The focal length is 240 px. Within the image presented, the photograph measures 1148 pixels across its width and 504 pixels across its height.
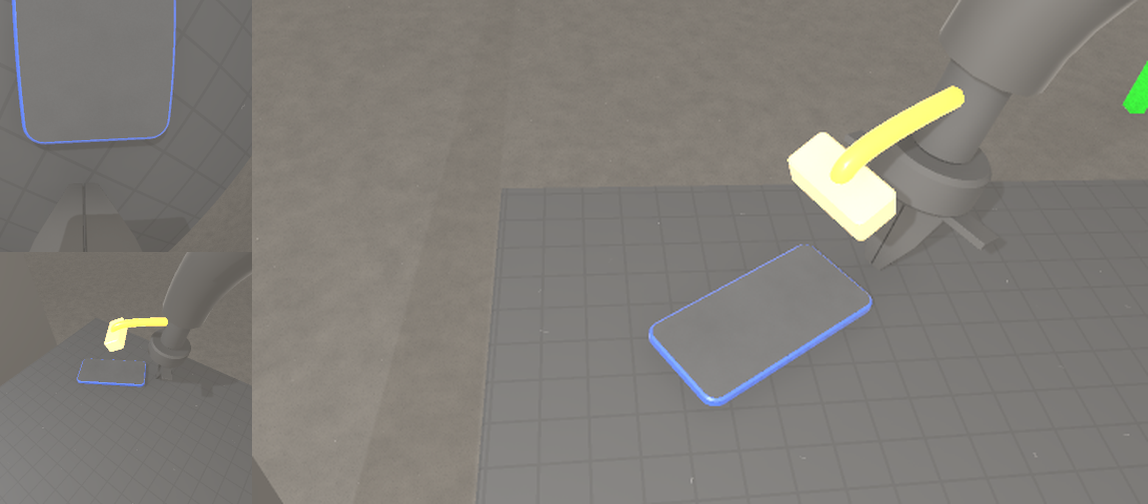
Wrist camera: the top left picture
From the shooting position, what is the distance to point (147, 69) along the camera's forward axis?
11.4 centimetres

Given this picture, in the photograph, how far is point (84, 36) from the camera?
101 mm

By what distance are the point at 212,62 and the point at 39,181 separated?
12.2 cm

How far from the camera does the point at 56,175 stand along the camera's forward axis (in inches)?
5.14

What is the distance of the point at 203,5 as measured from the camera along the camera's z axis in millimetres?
117

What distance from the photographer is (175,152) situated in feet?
0.47

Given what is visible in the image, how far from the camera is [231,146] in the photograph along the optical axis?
0.15m

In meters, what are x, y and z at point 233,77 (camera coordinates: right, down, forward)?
(0.067, -0.030, 0.136)

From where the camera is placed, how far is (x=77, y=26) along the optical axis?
0.323 feet

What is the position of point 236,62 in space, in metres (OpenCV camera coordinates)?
(0.069, -0.039, 0.134)

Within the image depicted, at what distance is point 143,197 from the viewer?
152 millimetres

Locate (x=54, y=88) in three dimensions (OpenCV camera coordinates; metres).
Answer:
(-0.033, -0.018, 0.105)

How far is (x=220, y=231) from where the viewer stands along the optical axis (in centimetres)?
151.9
